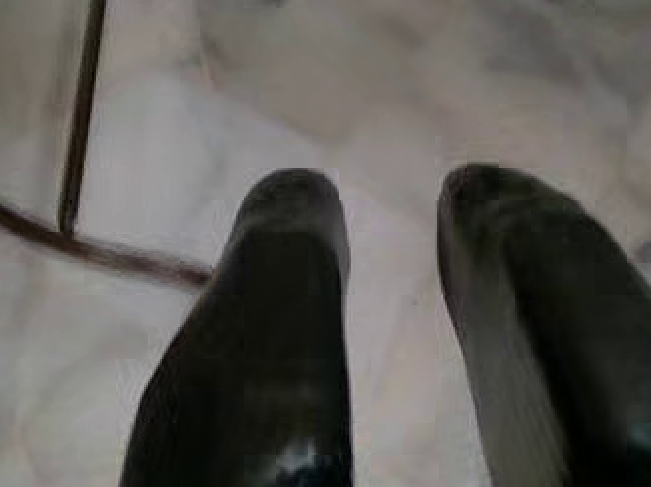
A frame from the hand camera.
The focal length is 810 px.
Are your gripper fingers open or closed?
Open, with a gap between
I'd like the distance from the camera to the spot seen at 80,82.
The depth is 97.7 centimeters.
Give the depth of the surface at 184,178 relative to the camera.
The surface at 184,178 sits about 91.4 centimeters away.
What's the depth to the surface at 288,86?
Maybe 99.5 centimeters.
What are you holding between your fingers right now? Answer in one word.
Nothing
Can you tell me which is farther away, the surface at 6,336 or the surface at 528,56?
The surface at 528,56, it's more distant.
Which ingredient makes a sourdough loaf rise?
A fermented sourdough starter
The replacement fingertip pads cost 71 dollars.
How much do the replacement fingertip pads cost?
71 dollars
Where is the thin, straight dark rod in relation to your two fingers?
The rod is to the left of both fingers.
